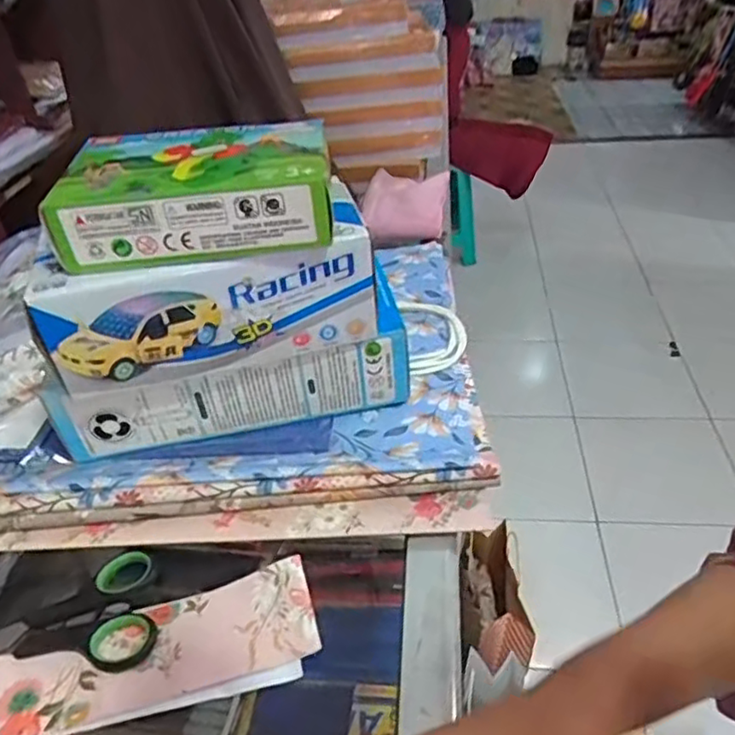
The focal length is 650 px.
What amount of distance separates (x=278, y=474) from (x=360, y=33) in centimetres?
56.0

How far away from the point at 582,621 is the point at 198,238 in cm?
174.6

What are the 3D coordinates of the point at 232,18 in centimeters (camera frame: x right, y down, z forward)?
(-12.0, -30.9, 57.3)

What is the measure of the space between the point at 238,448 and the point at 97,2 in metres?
0.385

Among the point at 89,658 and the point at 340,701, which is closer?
the point at 89,658

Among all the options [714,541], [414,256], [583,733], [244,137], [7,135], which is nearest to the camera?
[583,733]

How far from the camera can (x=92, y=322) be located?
36.0cm

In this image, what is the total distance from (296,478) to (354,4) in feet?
1.855

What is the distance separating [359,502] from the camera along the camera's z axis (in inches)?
15.75

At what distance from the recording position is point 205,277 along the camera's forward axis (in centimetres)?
36.1

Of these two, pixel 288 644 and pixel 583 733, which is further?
pixel 288 644

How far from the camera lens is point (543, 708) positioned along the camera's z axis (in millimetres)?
248

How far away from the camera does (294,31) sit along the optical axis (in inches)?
32.11

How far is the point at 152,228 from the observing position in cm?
34.1

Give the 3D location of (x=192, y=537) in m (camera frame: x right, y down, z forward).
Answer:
(-0.105, 0.102, 0.389)

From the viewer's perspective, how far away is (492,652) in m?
1.153

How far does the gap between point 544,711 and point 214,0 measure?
0.584 m

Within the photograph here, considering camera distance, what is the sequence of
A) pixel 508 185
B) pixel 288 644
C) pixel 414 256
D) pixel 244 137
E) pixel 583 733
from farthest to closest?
pixel 508 185, pixel 414 256, pixel 244 137, pixel 288 644, pixel 583 733

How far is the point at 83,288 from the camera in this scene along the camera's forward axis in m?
0.351

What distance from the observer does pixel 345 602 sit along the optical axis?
1.892ft

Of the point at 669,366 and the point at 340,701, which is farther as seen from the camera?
the point at 669,366

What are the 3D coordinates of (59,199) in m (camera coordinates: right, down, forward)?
(-0.159, -0.087, 0.333)

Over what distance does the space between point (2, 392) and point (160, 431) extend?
14.2 cm
